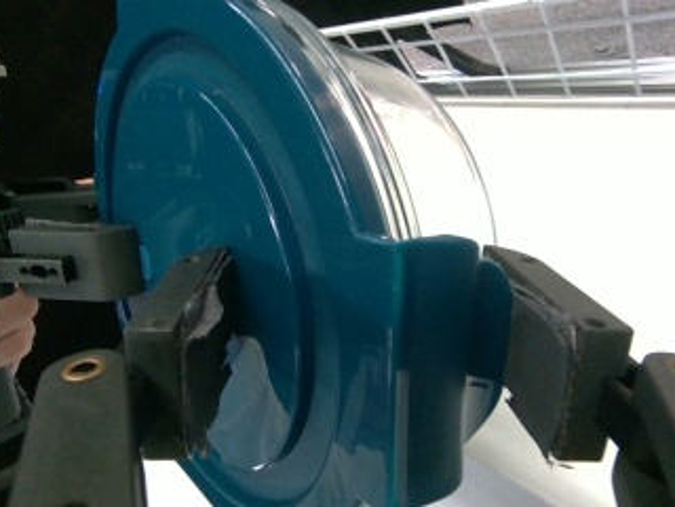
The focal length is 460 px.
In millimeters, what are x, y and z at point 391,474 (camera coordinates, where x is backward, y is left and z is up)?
(-71, -8, -34)

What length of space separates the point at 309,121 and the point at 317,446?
59 mm

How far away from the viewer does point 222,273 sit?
0.09 metres

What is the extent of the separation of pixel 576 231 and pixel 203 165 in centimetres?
33.6

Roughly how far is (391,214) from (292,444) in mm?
52

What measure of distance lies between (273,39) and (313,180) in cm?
2.5

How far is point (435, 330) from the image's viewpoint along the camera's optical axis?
2.71 inches

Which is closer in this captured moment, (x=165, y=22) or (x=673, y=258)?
(x=165, y=22)

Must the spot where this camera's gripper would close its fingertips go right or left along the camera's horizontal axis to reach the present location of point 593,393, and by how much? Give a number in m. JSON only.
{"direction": "right", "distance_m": 0.034}

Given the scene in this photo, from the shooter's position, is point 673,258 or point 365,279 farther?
point 673,258

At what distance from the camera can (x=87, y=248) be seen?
139 millimetres

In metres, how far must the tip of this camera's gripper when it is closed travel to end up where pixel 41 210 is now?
0.16

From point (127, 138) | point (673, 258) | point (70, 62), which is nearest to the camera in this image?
point (127, 138)

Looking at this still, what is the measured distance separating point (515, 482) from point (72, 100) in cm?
112.6

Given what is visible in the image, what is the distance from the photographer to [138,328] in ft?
0.21

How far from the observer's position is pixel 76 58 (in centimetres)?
98.9

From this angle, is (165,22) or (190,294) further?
(165,22)

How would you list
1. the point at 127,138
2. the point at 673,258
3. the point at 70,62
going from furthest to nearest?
the point at 70,62
the point at 673,258
the point at 127,138

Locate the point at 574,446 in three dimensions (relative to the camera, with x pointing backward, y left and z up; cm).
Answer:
(-7.1, -3.6, -2.9)

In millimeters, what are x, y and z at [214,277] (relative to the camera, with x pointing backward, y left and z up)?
(-87, 24, -5)

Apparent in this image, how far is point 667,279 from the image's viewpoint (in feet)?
1.04

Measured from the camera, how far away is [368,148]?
0.07 m

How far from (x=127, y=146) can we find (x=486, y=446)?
30.5 centimetres

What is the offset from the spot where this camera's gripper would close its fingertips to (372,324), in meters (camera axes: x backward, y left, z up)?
(0.043, -0.002, -0.004)

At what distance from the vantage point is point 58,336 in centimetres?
107.2

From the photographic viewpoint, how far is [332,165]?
7.0 centimetres

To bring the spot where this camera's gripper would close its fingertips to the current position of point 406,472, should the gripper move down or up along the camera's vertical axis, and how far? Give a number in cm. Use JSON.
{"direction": "down", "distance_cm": 2.7}
